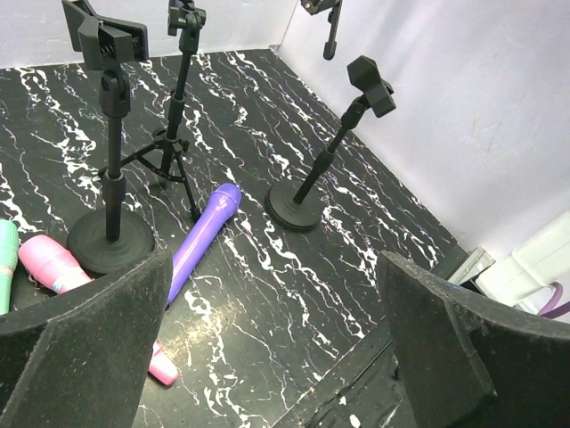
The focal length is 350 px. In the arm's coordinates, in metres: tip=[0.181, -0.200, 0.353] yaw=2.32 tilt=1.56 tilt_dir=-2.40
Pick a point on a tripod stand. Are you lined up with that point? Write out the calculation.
Tripod stand: pixel (187, 18)
Going straight down, the gripper lands at: (164, 406)
Error right in the picture: about -0.081 m (as if seen from straight overhead; perspective puts the point's pixel right of the landing spot)
Error up in the picture: about 0.323 m
Picture right, in the arm's axes = (cos(yaw), sin(yaw)) = (cos(2.32), sin(2.32)) = (-0.681, 0.732)
Picture up, in the arm's axes = (-sin(yaw), cos(yaw)) = (-0.732, -0.681)
Move = error right * picture right + error up * picture up = -0.081 * (-0.681, 0.732) + 0.323 * (-0.732, -0.681) = (-0.181, -0.279) m
Target = tip + move = (0.181, -0.200) + (-0.181, -0.279) = (0.000, -0.479) m
Distance to move = sqrt((-0.181)^2 + (-0.279)^2) = 0.333 m
Lined up (within 0.02 m)? 0.333 >= 0.02, so no
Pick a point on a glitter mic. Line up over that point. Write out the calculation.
Glitter mic: pixel (50, 263)
Going straight down, the gripper lands at: (164, 406)
Error right in the picture: about -0.162 m
Error up in the picture: about 0.129 m
Picture right, in the arm's axes = (cos(yaw), sin(yaw)) = (cos(2.32), sin(2.32)) = (-0.681, 0.732)
Picture up, in the arm's axes = (-sin(yaw), cos(yaw)) = (-0.732, -0.681)
Move = error right * picture right + error up * picture up = -0.162 * (-0.681, 0.732) + 0.129 * (-0.732, -0.681) = (0.016, -0.206) m
Target = tip + move = (0.181, -0.200) + (0.016, -0.206) = (0.197, -0.406) m
Distance to move = sqrt(0.016^2 + (-0.206)^2) = 0.207 m
Lined up to begin with (within 0.02 m)? 0.207 >= 0.02, so no
